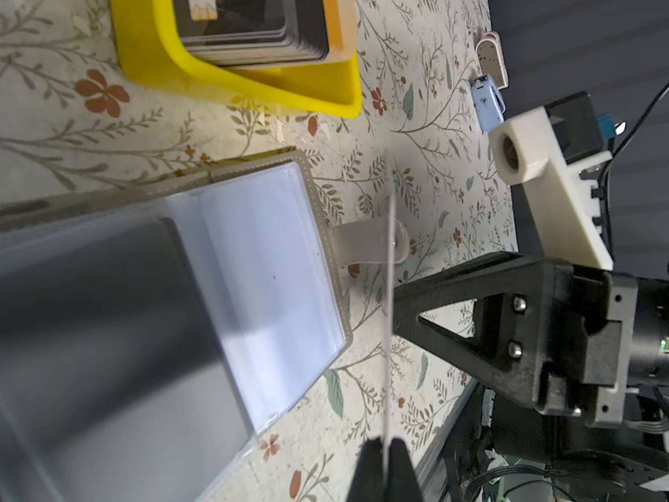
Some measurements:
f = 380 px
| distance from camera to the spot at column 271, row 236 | 6.8 inches |
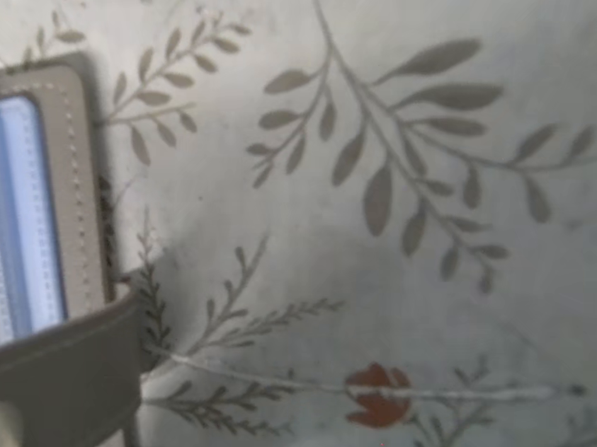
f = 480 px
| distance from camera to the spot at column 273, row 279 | 3.7 inches |
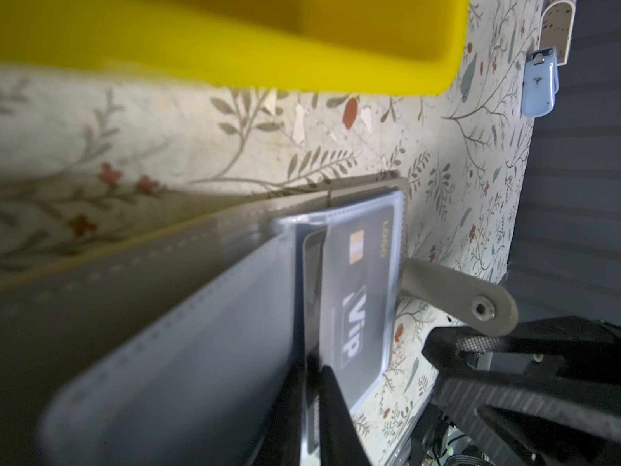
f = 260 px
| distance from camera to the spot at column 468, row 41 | 6.4 inches |
